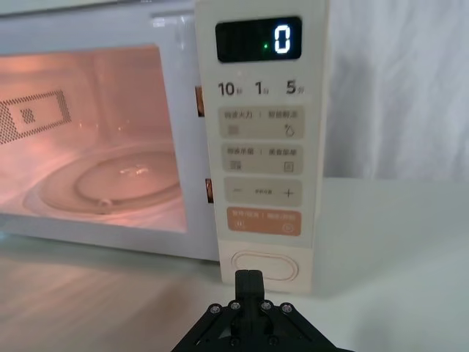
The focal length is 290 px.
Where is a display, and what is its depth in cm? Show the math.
Position in the image: (259, 39)
Endpoints: (216, 42), (301, 37)
Size in the image = √((301 − 216)² + (42 − 37)²) = 85 px
Actual size ≈ 5.2 cm
Depth = focal length × actual size / size in the image = 290 × 5.2 / 85 = 17.7 cm
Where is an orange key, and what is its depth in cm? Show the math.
Position in the image: (263, 220)
Endpoints: (227, 218), (300, 223)
Size in the image = √((300 − 227)² + (223 − 218)²) = 73 px
Actual size ≈ 5.8 cm
Depth = focal length × actual size / size in the image = 290 × 5.8 / 73 = 23.0 cm
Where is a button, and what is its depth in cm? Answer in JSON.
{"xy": [264, 265], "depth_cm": 24.7}
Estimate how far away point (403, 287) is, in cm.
27.3
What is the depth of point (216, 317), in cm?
13.4
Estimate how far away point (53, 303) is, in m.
0.275
